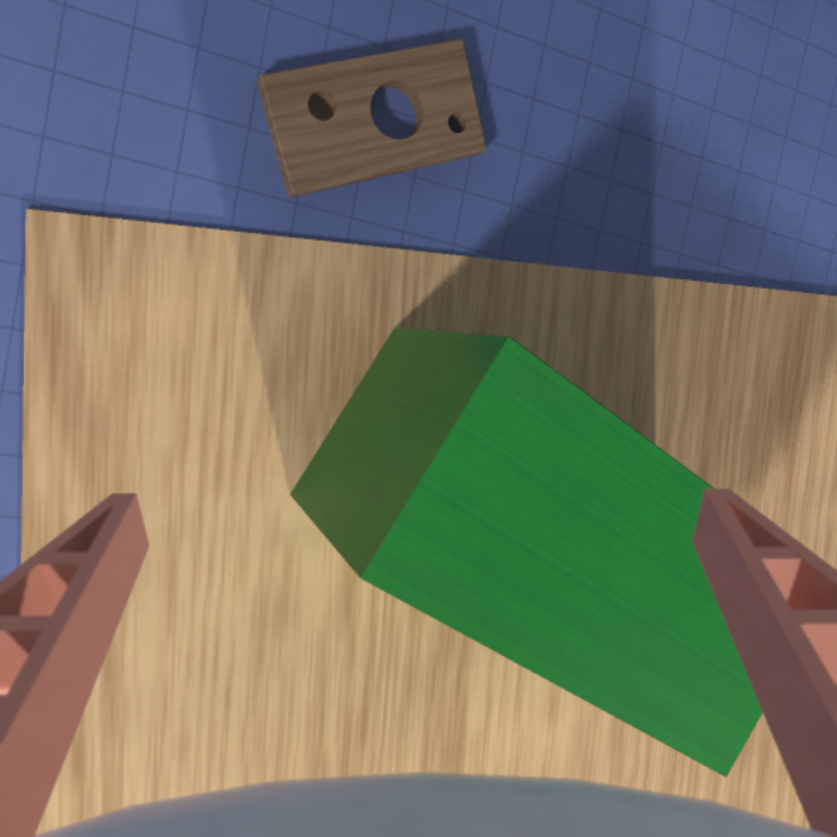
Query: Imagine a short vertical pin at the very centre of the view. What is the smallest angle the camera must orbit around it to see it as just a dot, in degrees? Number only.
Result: 21
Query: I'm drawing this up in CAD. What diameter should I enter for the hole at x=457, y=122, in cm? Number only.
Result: 0.7
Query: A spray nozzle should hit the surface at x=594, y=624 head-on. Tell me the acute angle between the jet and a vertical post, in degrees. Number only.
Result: 0
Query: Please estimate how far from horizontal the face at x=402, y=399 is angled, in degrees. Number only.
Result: 90
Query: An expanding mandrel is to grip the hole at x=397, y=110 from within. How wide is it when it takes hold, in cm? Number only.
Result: 1.9
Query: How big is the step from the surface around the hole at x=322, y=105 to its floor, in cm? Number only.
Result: 0.7
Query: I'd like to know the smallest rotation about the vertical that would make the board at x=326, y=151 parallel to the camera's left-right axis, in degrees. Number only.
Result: 15
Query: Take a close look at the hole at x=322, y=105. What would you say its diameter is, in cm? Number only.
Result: 1.0
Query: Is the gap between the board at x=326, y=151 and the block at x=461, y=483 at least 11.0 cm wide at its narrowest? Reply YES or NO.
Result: NO.
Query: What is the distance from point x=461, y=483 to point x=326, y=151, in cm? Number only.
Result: 13.0
